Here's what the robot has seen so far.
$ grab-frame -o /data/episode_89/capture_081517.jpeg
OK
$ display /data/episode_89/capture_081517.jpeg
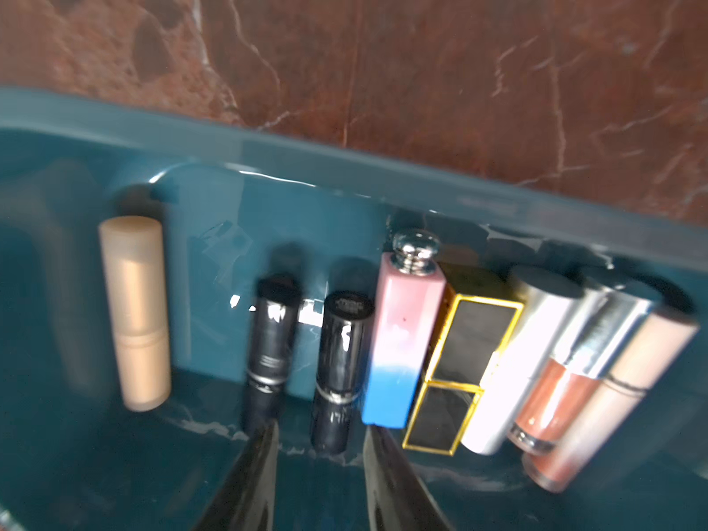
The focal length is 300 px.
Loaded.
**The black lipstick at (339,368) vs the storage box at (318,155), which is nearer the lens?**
the storage box

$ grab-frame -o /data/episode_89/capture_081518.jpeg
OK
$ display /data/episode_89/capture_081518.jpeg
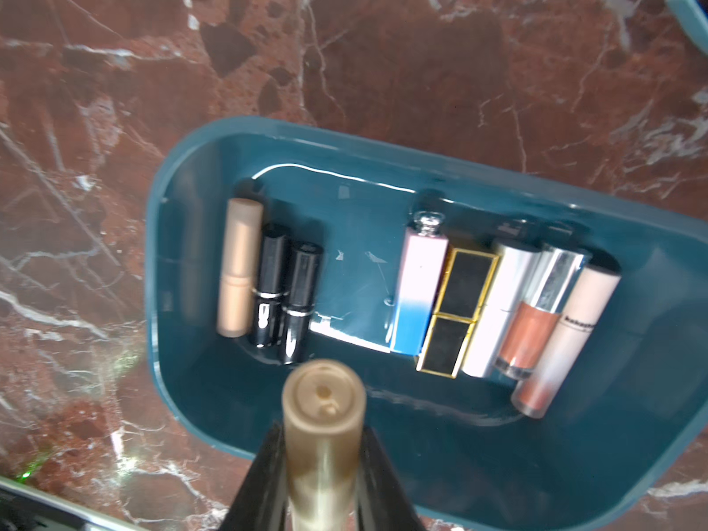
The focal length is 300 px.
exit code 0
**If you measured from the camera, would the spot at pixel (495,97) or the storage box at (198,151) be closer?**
the storage box at (198,151)

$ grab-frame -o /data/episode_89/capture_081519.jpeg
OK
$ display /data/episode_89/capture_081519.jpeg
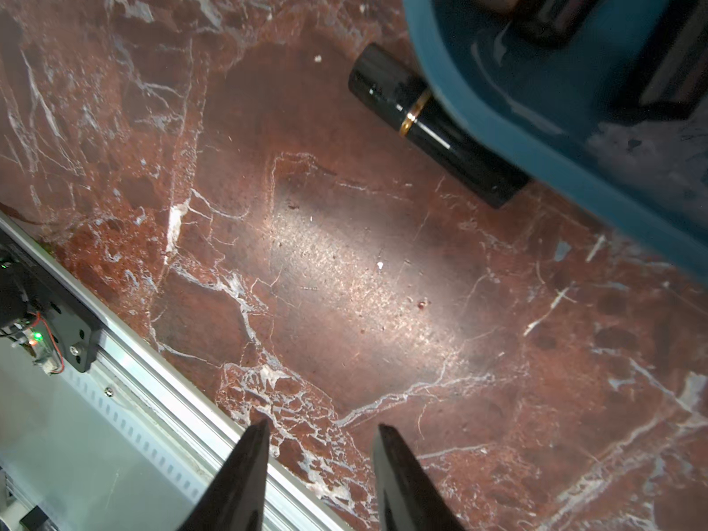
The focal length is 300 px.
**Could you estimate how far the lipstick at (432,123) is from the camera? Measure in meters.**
0.120m

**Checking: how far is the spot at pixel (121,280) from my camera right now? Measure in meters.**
0.223m

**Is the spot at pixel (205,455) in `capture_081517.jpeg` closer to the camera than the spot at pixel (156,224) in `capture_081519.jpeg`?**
yep

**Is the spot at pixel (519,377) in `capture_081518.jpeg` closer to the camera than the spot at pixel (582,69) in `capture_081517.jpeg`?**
nope

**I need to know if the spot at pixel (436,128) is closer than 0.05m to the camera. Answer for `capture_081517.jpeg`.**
nope

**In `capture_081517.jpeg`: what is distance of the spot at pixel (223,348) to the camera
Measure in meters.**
0.140m

